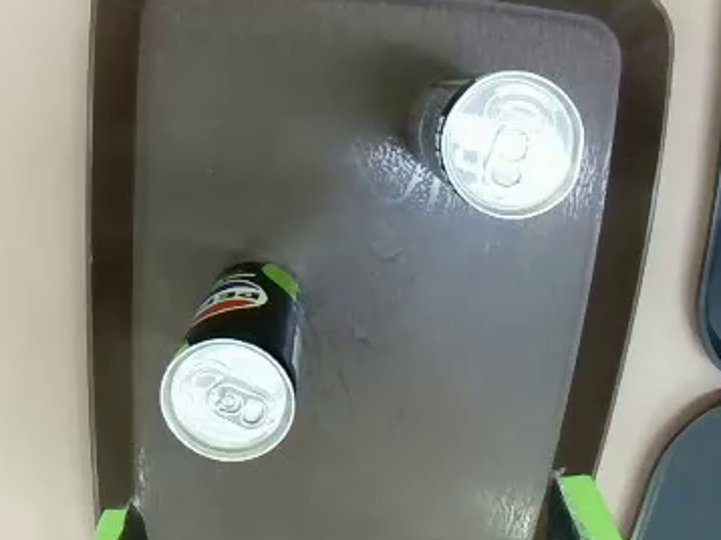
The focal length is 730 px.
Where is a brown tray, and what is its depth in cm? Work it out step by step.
Pixel: (256, 79)
Edge pixels: (91, 284), (637, 284)
Span in the image = 637 - 91 = 546 px
Real span ~ 28.5 cm
Distance from the camera = focal length * real span / span in the image = 730 * 28.5 / 546 = 38.1 cm
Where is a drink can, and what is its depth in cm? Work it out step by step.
Pixel: (502, 133)
Edge pixels: (498, 73), (498, 216)
Span in the image = 216 - 73 = 143 px
Real span ~ 5.0 cm
Distance from the camera = focal length * real span / span in the image = 730 * 5.0 / 143 = 25.5 cm
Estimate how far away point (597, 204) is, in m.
0.363
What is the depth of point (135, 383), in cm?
40.3
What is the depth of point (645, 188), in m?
0.342
